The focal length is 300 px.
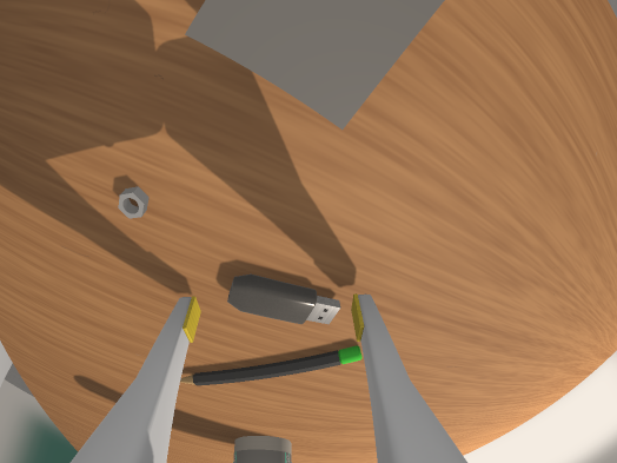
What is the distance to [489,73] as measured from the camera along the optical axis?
76mm

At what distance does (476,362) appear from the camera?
185 mm

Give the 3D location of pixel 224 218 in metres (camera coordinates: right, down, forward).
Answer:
(-0.029, -0.004, 0.100)

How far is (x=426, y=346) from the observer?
6.30 inches

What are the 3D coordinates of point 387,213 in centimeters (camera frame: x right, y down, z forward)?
(2.9, -0.6, 10.4)

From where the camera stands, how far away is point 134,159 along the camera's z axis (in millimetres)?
84

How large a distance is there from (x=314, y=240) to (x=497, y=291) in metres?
0.110

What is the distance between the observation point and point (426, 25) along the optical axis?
68mm

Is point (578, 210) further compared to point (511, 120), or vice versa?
point (578, 210)

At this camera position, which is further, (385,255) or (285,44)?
(385,255)

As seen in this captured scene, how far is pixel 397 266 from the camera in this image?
4.70 inches

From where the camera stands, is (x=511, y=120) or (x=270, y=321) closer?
(x=511, y=120)

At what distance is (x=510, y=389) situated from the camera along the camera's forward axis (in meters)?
0.249

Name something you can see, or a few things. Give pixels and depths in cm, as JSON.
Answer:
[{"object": "cube", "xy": [317, 19], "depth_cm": 4.1}, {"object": "plug", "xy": [280, 301], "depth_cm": 11.3}, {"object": "nut", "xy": [131, 207], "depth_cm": 9.2}, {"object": "pencil", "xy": [276, 368], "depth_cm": 14.9}]

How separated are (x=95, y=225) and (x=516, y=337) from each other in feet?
0.871

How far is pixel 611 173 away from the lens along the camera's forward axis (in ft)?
0.331

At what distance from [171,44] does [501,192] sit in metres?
0.128

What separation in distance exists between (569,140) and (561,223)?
4.6 centimetres
